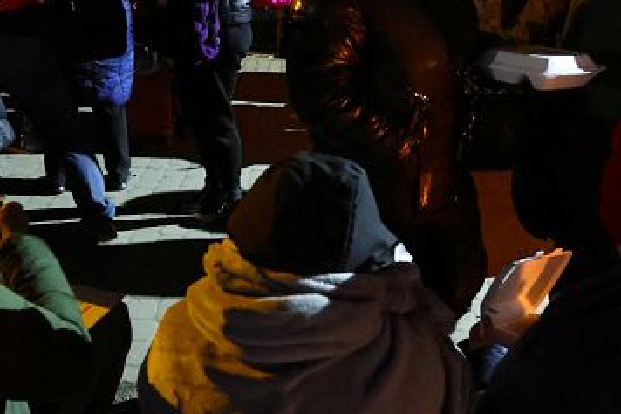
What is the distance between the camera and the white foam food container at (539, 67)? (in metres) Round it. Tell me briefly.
The distance between the lens and the white foam food container at (539, 67) is 1.40 m.
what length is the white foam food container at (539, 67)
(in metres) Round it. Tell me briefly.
Taking its longest dimension, the white foam food container at (539, 67) measures about 0.21 m.
